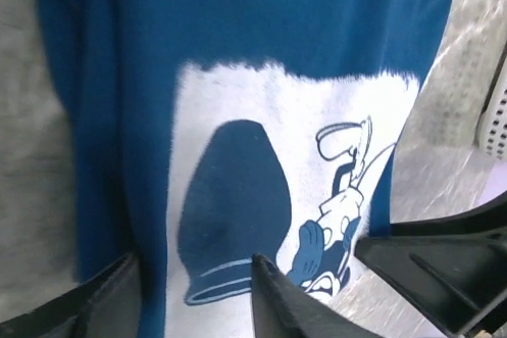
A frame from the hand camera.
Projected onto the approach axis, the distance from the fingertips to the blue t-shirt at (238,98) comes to 48mm.
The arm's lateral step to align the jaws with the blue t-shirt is 15mm right.
